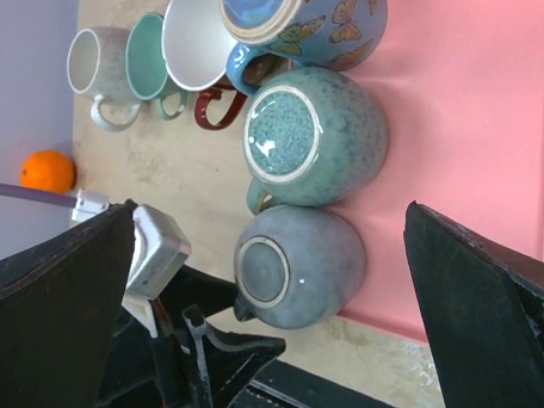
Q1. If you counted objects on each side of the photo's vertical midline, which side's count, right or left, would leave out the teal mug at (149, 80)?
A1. right

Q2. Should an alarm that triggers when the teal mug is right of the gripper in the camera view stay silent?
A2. yes

